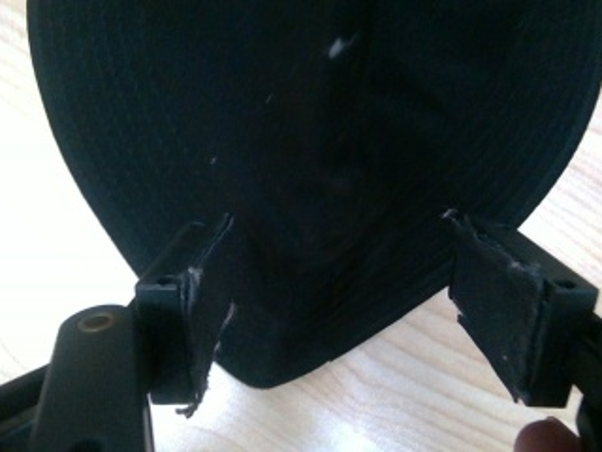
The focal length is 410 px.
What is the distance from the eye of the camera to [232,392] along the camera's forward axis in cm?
16.9

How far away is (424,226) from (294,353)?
73mm

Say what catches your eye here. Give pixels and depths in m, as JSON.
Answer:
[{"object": "brim", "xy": [318, 283], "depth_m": 0.165}]

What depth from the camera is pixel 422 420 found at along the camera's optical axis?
0.566ft

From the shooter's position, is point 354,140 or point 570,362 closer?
point 570,362

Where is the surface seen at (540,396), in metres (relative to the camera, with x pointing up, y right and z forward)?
(-0.031, 0.043, 0.073)

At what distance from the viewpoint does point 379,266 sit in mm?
168

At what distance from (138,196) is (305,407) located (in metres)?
0.111

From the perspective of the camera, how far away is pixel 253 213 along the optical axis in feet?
0.546

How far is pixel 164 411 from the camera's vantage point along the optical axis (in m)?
0.167

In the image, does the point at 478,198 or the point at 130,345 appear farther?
the point at 478,198

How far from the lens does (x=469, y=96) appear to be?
177 mm

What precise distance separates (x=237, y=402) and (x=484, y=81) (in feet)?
0.568

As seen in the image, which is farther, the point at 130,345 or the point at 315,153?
the point at 315,153

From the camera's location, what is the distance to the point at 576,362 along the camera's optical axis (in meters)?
0.069

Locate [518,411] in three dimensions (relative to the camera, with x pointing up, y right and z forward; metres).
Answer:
(-0.080, 0.093, 0.175)

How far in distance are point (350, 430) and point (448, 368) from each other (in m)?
0.049

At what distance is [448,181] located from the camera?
0.172 metres
